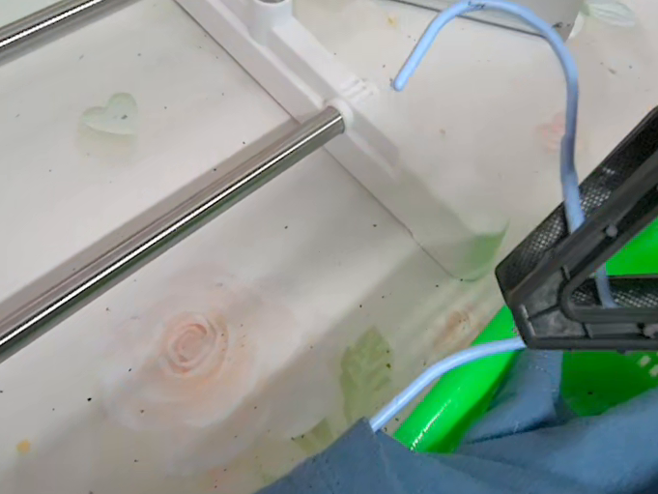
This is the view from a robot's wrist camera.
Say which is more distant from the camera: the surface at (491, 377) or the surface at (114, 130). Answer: the surface at (114, 130)
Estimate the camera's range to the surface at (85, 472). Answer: 0.317 m
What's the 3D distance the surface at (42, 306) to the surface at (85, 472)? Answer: 0.076 m
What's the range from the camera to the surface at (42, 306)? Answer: 0.322 m
